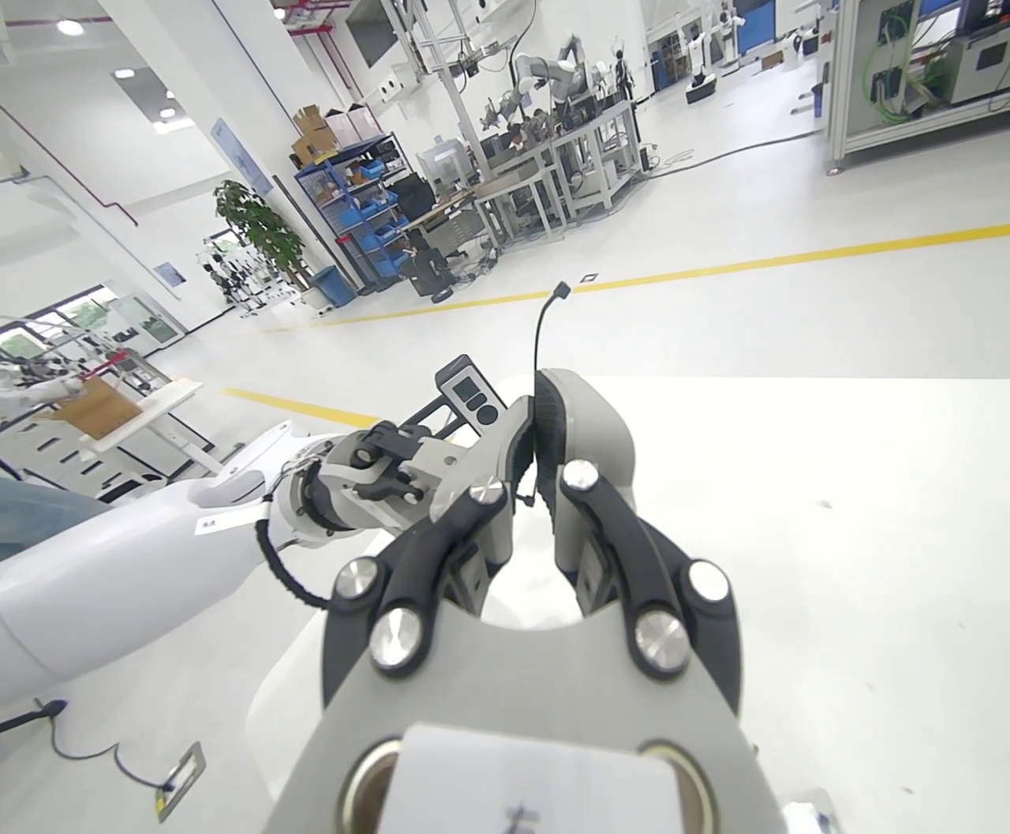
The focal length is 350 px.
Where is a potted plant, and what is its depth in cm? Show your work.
Location: (247, 212)
Edges: (254, 245), (281, 218)
Size in the image = sqrt((281 - 254)^2 + (245 - 218)^2) = 38 px
Actual size: about 52.0 cm
Distance from the camera = focal length * actual size / size in the image = 350 * 52.0 / 38 = 478.9 cm
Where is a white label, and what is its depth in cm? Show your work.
Location: (454, 780)
Edges: (392, 779), (675, 779)
Size in the image = 675 - 392 = 283 px
Actual size: about 3.6 cm
Distance from the camera = focal length * actual size / size in the image = 350 * 3.6 / 283 = 4.5 cm
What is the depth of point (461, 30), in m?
3.593
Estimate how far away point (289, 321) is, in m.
5.470
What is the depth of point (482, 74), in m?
3.830
